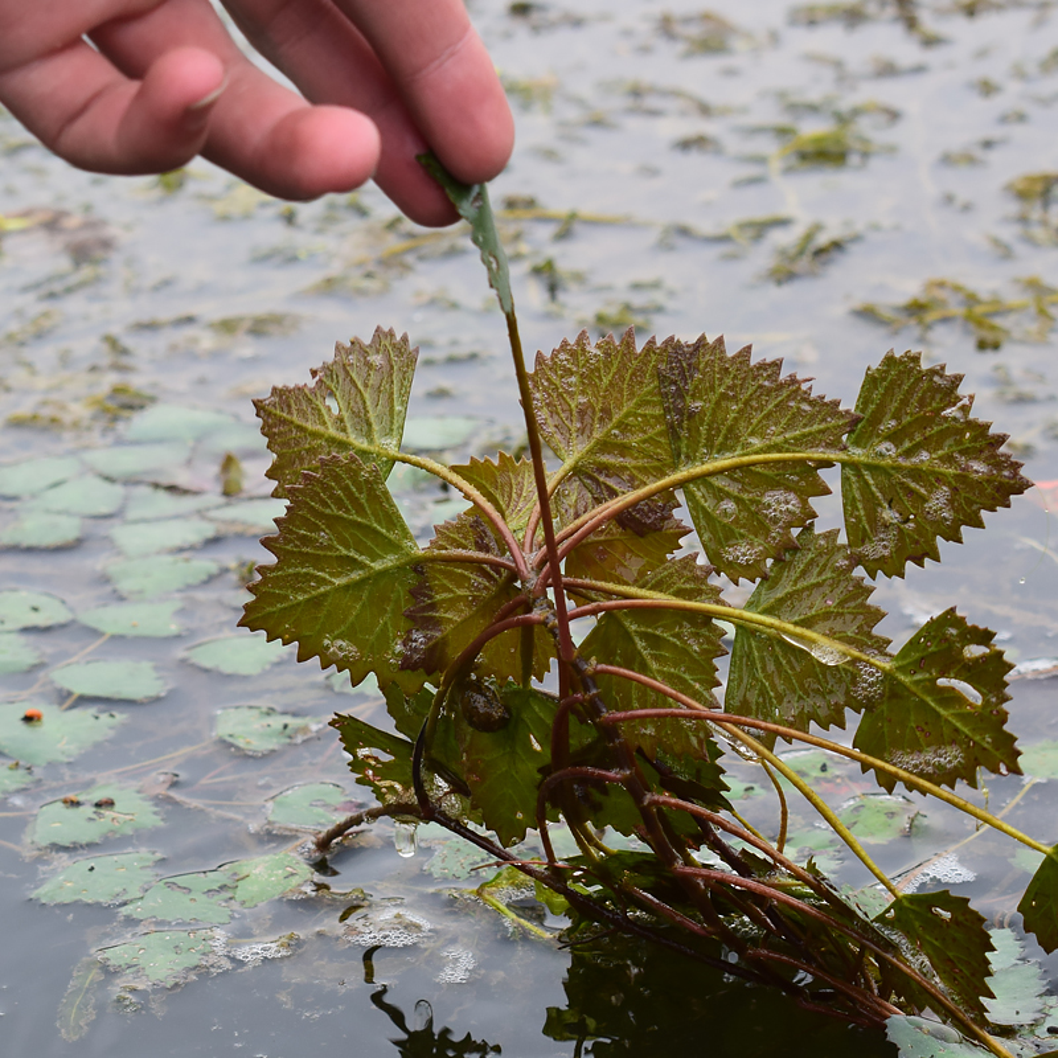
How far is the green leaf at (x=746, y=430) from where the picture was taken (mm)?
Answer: 307
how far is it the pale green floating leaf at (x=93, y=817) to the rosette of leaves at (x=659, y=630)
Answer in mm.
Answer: 143
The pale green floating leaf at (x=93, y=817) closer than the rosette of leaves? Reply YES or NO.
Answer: NO.
